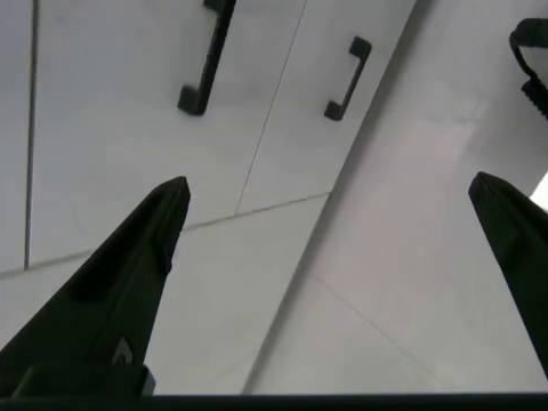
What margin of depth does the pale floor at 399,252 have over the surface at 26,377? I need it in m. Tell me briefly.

Close to 0.597 m.

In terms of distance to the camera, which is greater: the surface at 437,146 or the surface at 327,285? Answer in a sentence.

The surface at 327,285, it's more distant.

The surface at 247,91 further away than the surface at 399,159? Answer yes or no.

no

